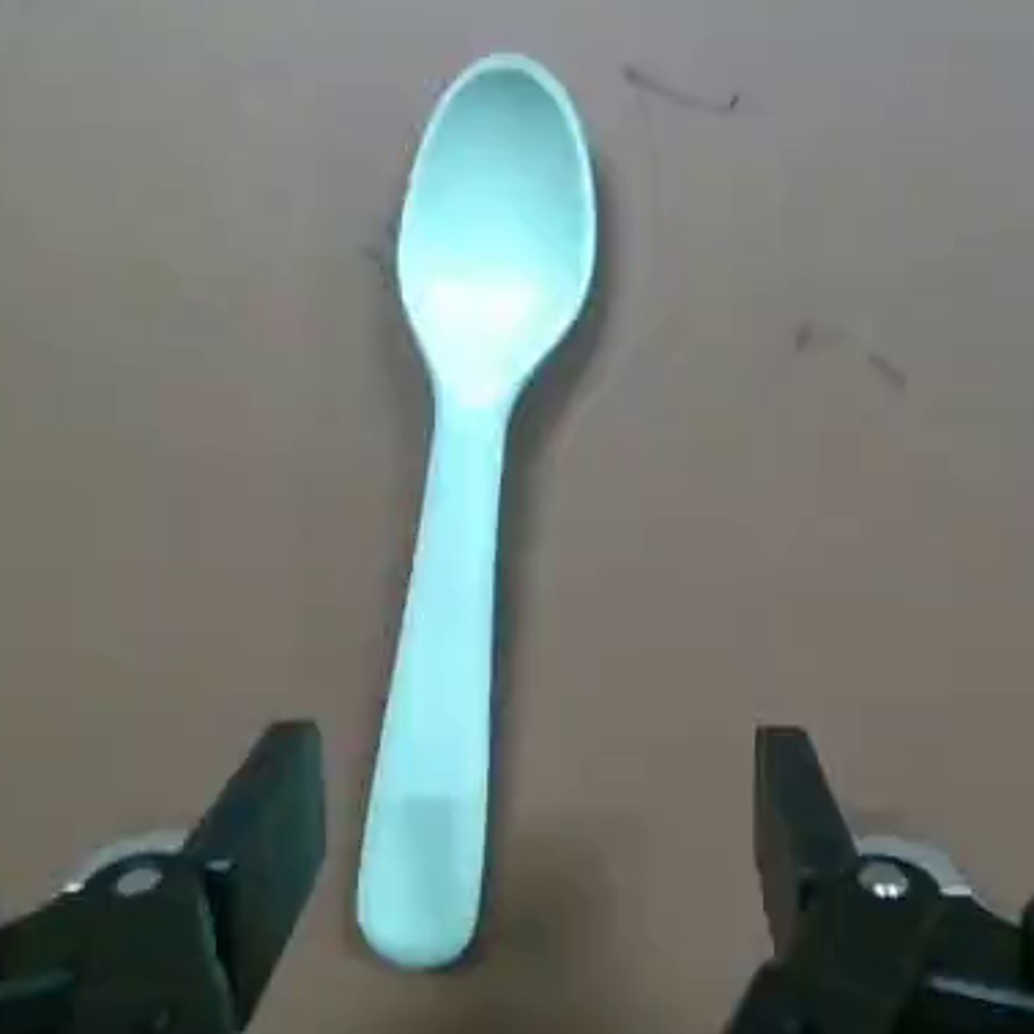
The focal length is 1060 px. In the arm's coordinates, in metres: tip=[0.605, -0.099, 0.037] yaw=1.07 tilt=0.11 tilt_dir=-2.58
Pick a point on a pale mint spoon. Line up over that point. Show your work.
Pale mint spoon: at (469, 466)
Going straight down, the gripper lands at: (570, 693)
Offset right in the picture ~ -0.015 m
Offset up in the picture ~ 0.041 m
Picture right, in the arm's axes = (cos(yaw), sin(yaw)) = (cos(1.07), sin(1.07)) = (0.480, 0.877)
Picture up, in the arm's axes = (-sin(yaw), cos(yaw)) = (-0.877, 0.480)
Move = offset right * picture right + offset up * picture up = -0.015 * (0.480, 0.877) + 0.041 * (-0.877, 0.480) = (-0.043, 0.007) m
Target = tip + move = (0.605, -0.099) + (-0.043, 0.007) = (0.562, -0.092) m
Length of the move = sqrt((-0.043)**2 + 0.007**2) = 0.044 m
Lined up already (within 0.02 m)? 0.044 >= 0.02, so no
